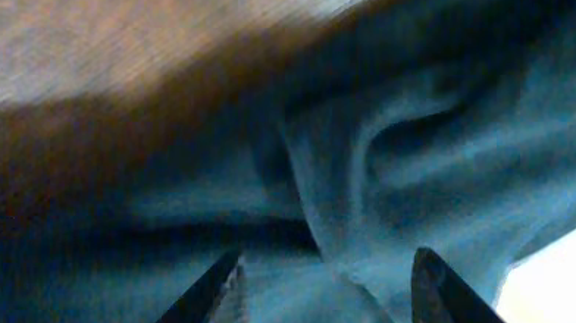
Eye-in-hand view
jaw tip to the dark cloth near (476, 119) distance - 8 centimeters.
